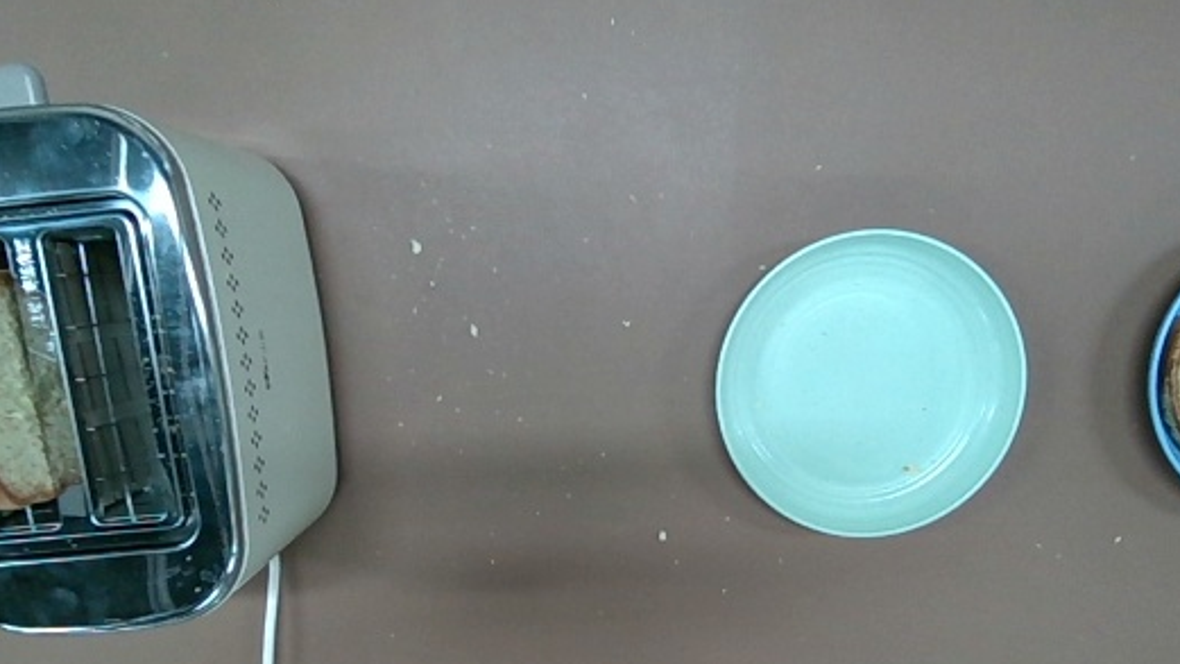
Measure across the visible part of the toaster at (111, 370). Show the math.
Physical size: about 24.3 cm
Edges: (58, 104), (162, 622)
Apparent size = sqrt((162 - 58)^2 + (622 - 104)^2) = 528 px
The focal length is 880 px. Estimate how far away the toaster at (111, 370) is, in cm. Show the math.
Distance from the camera = focal length * physical size / apparent size = 880 * 24.3 / 528 = 40.5 cm
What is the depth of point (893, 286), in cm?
56.5
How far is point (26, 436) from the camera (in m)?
0.393
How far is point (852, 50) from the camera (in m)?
0.549
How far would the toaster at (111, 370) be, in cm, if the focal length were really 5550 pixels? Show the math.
Distance from the camera = focal length * physical size / apparent size = 5550 * 24.3 / 528 = 255.4 cm
